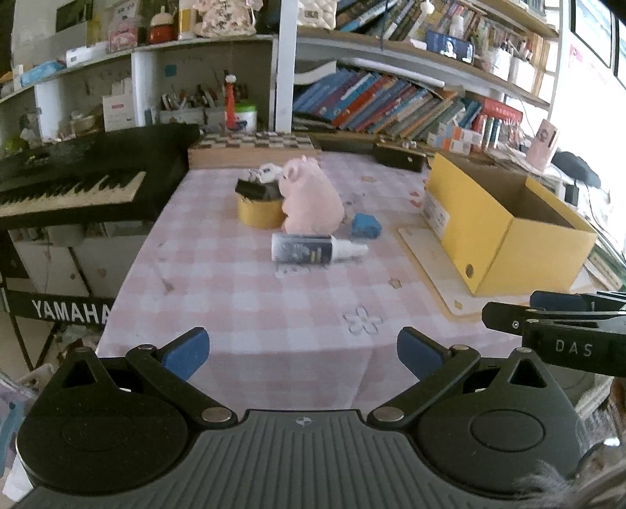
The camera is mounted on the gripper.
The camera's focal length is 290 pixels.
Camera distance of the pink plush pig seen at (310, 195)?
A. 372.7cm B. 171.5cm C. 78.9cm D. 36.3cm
D
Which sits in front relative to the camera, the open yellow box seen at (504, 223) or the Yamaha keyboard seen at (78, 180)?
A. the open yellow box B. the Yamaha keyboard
A
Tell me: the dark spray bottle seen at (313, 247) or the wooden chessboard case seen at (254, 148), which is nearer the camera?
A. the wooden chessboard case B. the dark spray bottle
B
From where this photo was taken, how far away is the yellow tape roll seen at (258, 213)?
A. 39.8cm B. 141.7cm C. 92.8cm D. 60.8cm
A
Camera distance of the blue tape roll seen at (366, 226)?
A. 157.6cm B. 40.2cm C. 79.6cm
B
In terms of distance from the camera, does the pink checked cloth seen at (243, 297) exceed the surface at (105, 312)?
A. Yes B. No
B
